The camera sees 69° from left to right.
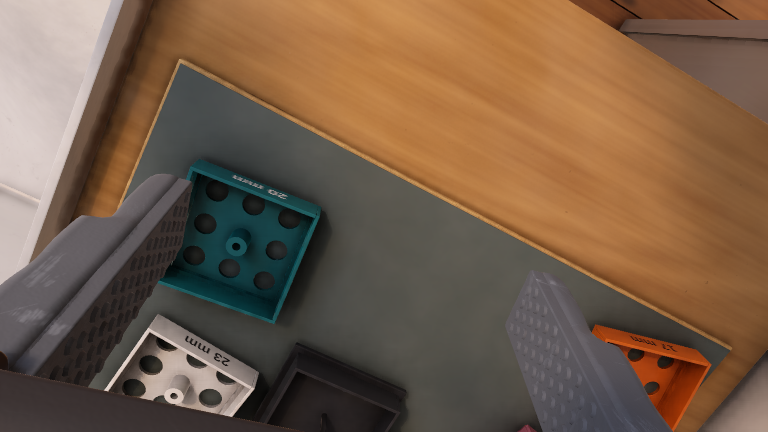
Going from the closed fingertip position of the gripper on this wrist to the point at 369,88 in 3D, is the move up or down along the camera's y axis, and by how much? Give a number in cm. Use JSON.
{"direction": "up", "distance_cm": 12.0}

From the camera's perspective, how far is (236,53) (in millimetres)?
460

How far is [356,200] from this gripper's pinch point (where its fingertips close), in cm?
34.7

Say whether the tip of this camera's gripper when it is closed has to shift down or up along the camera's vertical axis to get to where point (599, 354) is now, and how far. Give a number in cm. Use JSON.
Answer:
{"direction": "down", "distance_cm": 1.9}

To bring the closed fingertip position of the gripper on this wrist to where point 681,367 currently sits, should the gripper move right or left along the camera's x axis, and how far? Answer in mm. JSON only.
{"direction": "right", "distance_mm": 308}

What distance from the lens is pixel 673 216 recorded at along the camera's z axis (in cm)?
52.4

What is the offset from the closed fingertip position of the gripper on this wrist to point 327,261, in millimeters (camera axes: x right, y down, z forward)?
(-46, 31, 364)

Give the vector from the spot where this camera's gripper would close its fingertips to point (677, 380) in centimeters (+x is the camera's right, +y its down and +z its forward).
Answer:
(30.6, 15.6, 41.4)

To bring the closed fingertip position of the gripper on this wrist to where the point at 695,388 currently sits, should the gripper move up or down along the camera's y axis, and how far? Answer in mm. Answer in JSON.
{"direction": "down", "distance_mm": 157}

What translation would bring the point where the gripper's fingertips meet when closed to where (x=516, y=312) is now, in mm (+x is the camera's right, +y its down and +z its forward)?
(44, 15, 2)

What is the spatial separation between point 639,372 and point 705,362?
62mm

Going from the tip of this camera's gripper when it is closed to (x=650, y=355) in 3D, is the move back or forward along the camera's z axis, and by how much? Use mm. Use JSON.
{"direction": "forward", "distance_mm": 408}

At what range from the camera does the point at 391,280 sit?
52.6cm

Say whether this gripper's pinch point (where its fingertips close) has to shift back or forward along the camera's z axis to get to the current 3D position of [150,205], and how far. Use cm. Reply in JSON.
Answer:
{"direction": "back", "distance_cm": 2.9}

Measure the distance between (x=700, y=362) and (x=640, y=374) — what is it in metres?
0.059

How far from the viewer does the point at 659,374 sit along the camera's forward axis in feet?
1.866

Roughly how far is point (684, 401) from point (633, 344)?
0.093m

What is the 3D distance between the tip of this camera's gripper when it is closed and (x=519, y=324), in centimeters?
4.8

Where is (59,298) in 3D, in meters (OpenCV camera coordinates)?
(-0.052, 0.013, 0.088)

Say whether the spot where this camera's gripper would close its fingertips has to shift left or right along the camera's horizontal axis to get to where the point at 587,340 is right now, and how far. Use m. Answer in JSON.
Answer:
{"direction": "right", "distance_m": 0.053}
